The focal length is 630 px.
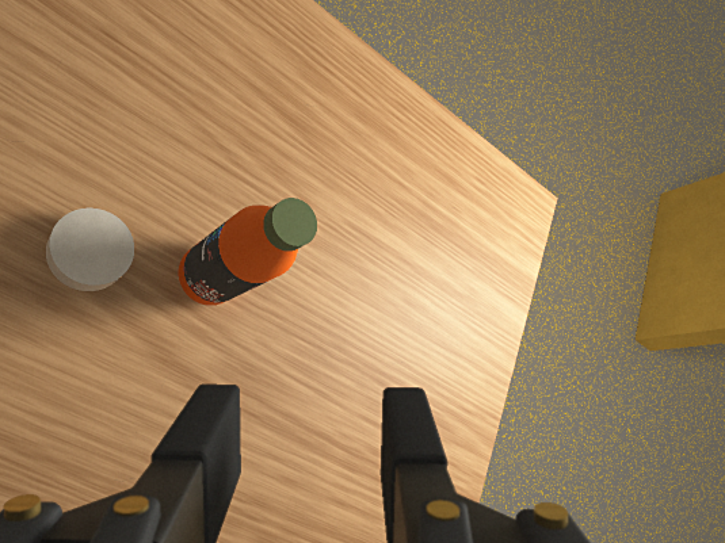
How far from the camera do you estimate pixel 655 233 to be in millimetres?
1953

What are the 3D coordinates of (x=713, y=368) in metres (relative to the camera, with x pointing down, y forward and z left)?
(0.305, 1.986, -1.095)

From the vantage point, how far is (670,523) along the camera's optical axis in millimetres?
1724

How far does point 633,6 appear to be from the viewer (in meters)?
2.177

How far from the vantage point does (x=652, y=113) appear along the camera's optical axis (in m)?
2.102

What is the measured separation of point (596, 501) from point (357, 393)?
128.4 centimetres

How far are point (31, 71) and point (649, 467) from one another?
1763 millimetres

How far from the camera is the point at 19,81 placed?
46.0 centimetres

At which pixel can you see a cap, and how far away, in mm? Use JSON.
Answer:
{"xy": [90, 249], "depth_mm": 439}

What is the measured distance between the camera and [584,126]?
188.9 centimetres

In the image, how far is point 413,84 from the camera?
67.1 centimetres

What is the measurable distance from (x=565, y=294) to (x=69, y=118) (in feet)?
4.740

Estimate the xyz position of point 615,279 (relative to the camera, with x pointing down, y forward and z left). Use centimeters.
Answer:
(2.4, 181.8, -72.3)

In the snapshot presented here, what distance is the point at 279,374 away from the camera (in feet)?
1.709

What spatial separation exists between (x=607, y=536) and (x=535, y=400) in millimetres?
401

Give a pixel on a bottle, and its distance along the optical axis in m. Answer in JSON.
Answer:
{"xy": [247, 251], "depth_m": 0.395}
